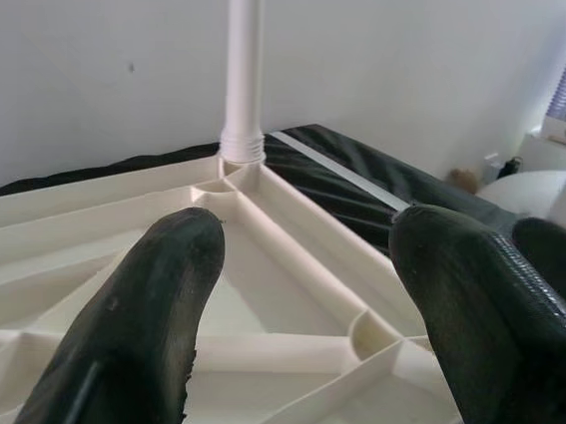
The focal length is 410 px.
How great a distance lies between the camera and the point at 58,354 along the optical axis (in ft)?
0.202

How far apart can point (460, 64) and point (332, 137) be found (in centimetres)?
39.2

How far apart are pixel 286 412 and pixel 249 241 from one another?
0.169 meters

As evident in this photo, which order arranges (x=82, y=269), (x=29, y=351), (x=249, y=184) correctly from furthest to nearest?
(x=249, y=184) > (x=82, y=269) > (x=29, y=351)

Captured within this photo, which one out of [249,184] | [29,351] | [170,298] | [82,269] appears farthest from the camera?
[249,184]

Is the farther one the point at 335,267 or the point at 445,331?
the point at 335,267

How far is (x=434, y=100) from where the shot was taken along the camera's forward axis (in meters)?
0.810

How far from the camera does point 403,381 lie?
0.224 m

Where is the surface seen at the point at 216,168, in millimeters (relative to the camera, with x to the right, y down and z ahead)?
(-67, -44, 406)

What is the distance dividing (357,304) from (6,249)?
25.9cm

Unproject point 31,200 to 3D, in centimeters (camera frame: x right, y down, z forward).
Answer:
(-20.8, -1.0, 32.8)

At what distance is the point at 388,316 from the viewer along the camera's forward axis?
257 millimetres

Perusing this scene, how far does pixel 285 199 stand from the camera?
1.214 ft

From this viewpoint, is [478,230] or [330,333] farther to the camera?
[330,333]

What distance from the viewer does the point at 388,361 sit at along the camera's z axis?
0.227 m

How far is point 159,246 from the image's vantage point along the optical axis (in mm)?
75

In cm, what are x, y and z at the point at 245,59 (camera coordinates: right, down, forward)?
(-3.4, -13.6, 35.7)

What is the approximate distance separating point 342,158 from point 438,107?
38.6cm

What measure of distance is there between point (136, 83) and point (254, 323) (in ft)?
1.022

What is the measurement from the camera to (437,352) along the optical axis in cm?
8.4

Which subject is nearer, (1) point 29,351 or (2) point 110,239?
(1) point 29,351

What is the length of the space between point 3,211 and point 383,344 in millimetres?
306

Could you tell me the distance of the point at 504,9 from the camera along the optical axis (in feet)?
2.662
